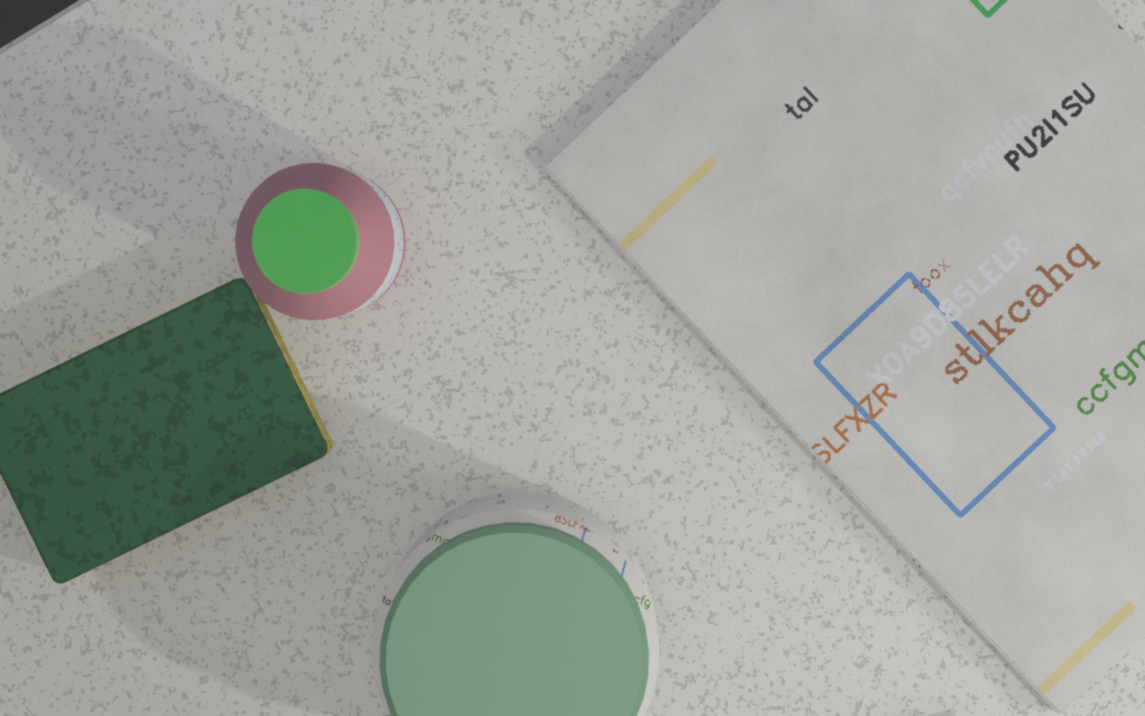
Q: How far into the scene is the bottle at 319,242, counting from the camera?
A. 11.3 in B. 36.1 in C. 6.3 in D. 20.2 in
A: B.
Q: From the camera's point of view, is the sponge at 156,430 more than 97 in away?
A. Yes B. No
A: B.
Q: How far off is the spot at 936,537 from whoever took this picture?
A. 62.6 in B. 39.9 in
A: B.
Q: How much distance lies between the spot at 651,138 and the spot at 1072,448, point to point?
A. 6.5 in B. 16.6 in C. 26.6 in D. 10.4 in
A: A.
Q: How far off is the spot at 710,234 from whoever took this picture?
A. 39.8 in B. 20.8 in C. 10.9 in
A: A.
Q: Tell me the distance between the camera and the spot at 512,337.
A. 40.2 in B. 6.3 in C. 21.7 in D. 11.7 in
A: A.
